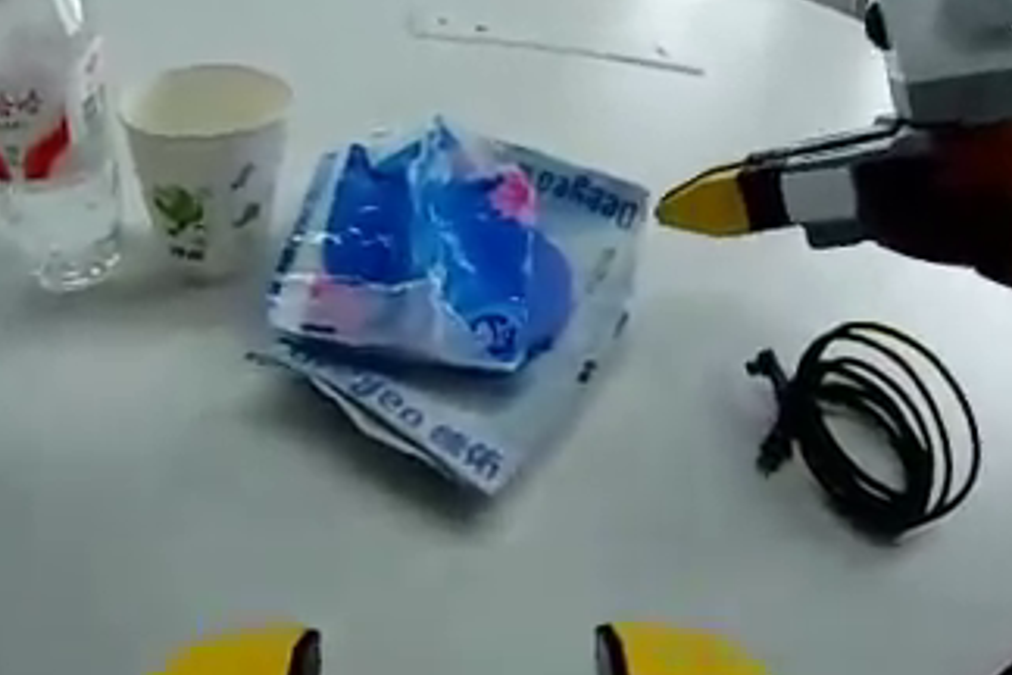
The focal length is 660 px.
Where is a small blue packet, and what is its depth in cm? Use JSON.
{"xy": [416, 260], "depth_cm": 25.3}
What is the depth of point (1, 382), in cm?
22.5
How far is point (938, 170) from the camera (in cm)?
19.5
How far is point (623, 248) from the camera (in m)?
0.330
